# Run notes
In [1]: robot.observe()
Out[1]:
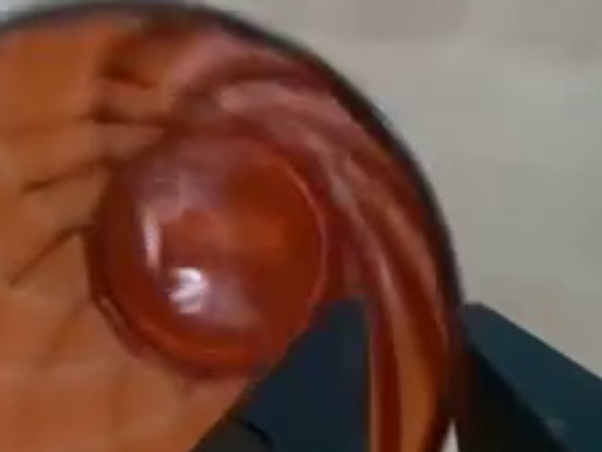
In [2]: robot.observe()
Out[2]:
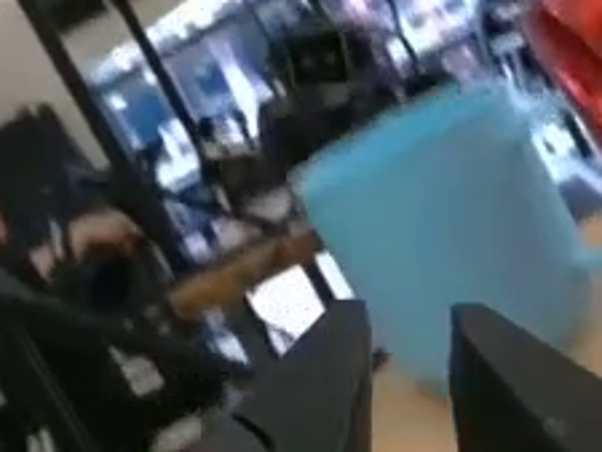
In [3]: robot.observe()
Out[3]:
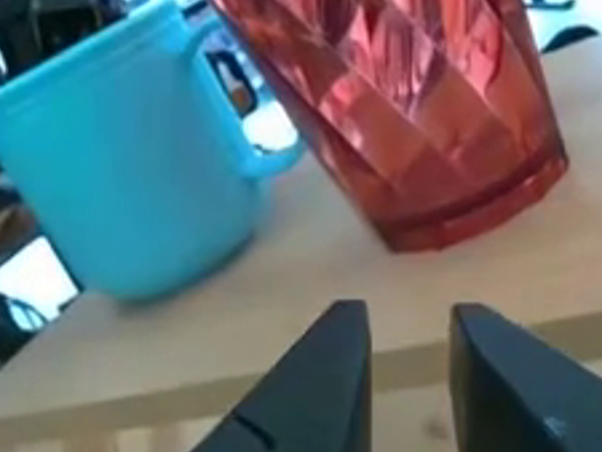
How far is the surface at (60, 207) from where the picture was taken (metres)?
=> 0.304
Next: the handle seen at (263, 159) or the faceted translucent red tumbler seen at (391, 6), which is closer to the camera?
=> faceted translucent red tumbler
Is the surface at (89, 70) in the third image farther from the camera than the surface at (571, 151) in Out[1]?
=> Yes.
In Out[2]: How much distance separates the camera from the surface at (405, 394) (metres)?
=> 0.317
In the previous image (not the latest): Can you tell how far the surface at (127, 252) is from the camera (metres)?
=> 2.358
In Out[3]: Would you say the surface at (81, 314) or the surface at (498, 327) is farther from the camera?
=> surface at (81, 314)
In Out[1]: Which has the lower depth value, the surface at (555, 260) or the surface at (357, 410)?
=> surface at (357, 410)
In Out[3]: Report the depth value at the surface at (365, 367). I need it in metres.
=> 0.087
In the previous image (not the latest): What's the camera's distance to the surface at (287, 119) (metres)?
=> 0.546
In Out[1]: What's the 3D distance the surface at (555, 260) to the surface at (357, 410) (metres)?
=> 0.167
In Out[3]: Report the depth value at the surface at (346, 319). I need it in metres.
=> 0.099
